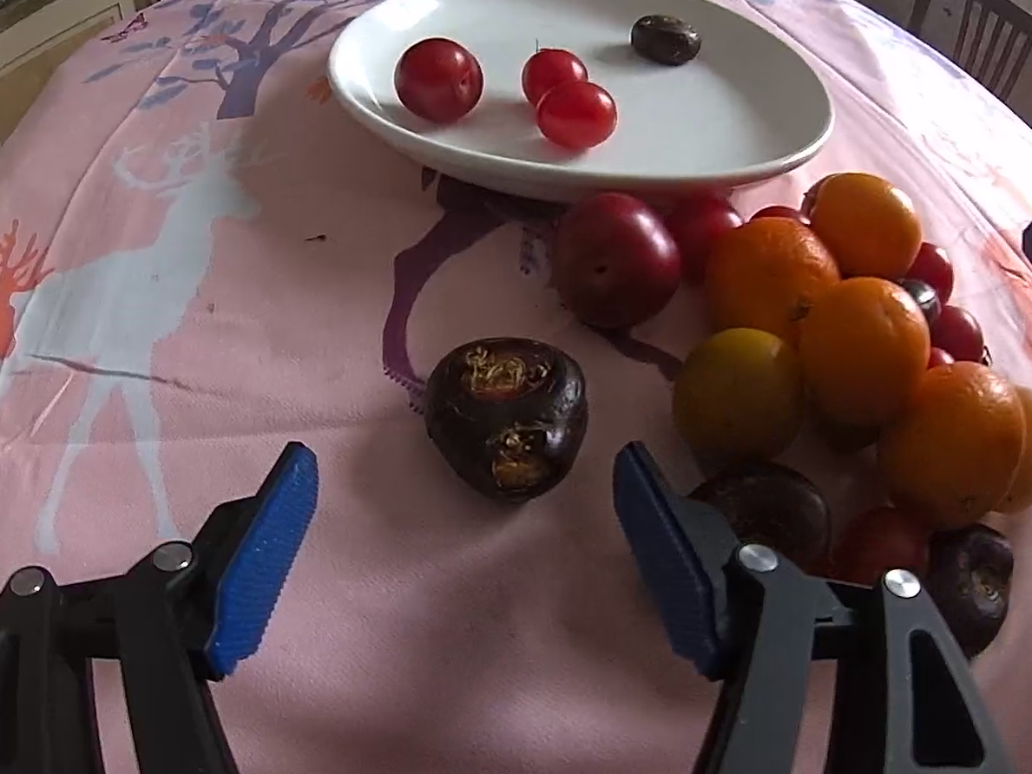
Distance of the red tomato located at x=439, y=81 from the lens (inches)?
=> 8.3 inches
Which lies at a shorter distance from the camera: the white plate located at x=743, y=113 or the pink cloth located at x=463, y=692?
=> the pink cloth
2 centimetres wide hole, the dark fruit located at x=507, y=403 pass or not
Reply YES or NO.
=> NO
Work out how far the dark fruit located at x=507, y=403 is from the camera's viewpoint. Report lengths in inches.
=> 5.0 inches
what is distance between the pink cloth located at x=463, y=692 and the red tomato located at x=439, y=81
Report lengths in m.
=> 0.218 metres
